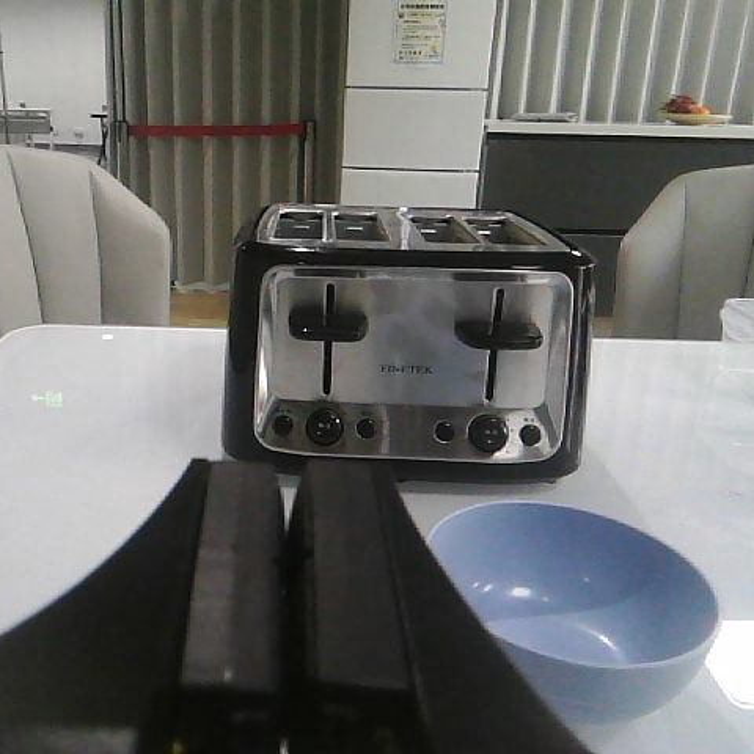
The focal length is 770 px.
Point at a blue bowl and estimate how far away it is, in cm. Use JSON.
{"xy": [594, 608], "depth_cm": 40.8}
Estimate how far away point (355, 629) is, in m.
0.077
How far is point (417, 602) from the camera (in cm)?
8.2
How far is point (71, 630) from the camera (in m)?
0.072
